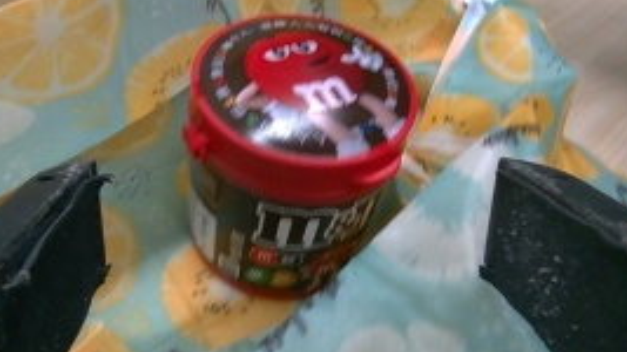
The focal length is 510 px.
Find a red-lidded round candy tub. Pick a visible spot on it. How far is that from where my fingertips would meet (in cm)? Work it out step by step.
Where the fingertips would meet: pixel (299, 184), depth ≈ 11.4 cm
Red-lidded round candy tub: pixel (292, 160), depth ≈ 11.8 cm
Forward = object depth - fingertip depth = 11.8 - 11.4 = 0.4 cm
Right of the fingertips ≈ -0.1 cm
Down from the fingertips ≈ -0.5 cm
Total distance = √(forward² + right² + down²) = √(0.4² + (-0.1)² + (-0.5)²) = 0.6 cm
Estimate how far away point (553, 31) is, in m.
0.33
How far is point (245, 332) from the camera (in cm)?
15.7
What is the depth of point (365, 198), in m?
0.13
